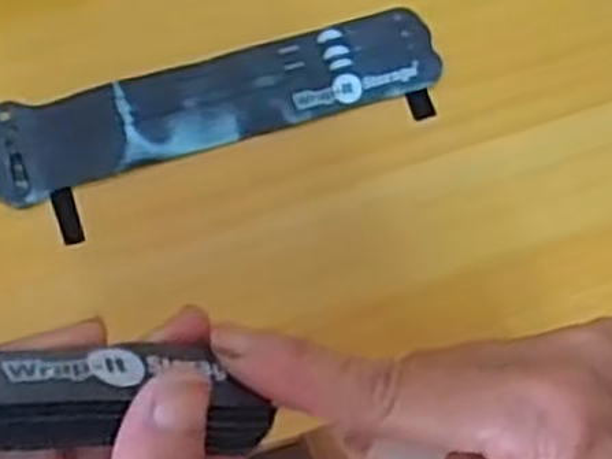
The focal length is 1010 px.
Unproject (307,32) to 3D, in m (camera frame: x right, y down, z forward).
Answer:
(0.001, -0.090, 0.461)

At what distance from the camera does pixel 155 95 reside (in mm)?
458

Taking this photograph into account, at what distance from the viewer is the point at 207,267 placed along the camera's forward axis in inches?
17.08

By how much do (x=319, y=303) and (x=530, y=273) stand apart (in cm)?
9.0

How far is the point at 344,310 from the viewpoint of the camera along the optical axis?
426 mm

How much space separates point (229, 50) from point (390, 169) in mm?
93

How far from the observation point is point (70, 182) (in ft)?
1.464

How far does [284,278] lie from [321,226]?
2.7cm

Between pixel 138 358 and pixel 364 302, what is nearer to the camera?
pixel 138 358

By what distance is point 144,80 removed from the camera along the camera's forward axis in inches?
18.13

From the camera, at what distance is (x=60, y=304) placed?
1.403ft

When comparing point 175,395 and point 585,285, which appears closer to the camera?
point 175,395

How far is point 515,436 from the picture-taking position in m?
0.224

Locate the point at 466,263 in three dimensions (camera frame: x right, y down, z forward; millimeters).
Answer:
(68, 15, 428)

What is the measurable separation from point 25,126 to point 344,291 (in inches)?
6.21

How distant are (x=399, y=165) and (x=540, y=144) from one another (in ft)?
0.211

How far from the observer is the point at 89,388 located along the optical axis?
8.75 inches

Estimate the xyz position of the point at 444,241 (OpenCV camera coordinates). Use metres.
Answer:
(0.059, 0.005, 0.429)

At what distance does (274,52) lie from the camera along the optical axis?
0.459m

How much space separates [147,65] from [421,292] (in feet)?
0.528
